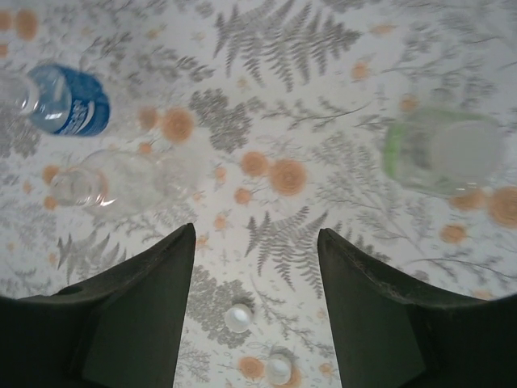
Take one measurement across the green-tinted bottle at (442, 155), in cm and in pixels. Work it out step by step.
Physical size ≈ 8.1 cm
Opposite edges: (437, 195), (449, 111)
Apparent size = √((449 − 437)² + (195 − 111)²) = 85 px
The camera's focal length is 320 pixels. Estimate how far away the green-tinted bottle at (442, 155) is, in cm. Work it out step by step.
Distance = focal length × physical size / apparent size = 320 × 8.1 / 85 = 30.5 cm
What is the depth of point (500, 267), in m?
0.305
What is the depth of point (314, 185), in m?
0.344
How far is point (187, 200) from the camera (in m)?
0.387
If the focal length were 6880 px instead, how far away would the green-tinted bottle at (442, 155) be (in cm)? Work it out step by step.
Distance = focal length × physical size / apparent size = 6880 × 8.1 / 85 = 655.6 cm
